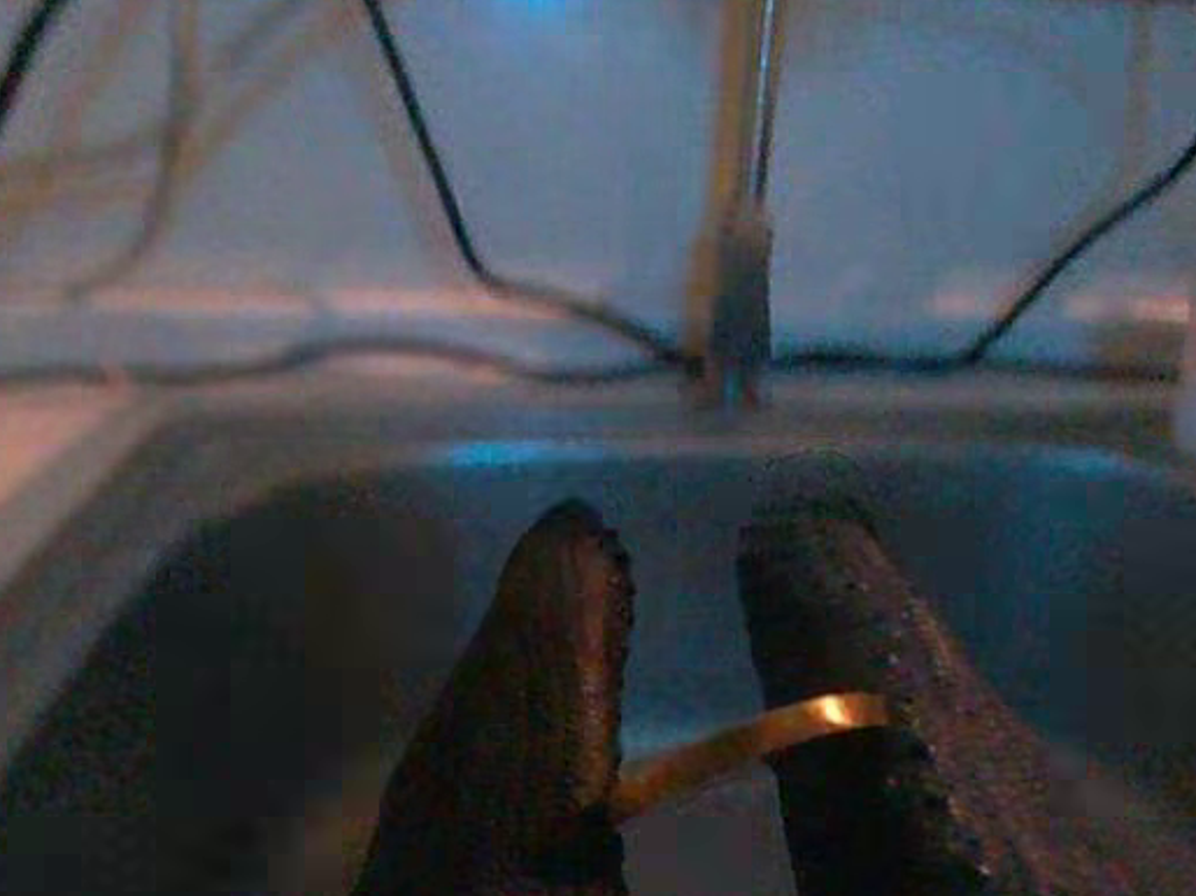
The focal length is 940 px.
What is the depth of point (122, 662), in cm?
27.7
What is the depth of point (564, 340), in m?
0.481
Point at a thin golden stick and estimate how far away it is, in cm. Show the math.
Location: (752, 741)
Opposite edges: (613, 796), (886, 696)
Apparent size = √((886 − 613)² + (796 − 696)²) = 291 px
True size ≈ 2.1 cm
Distance = focal length × true size ÷ apparent size = 940 × 2.1 ÷ 291 = 6.8 cm
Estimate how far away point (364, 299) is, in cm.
47.6
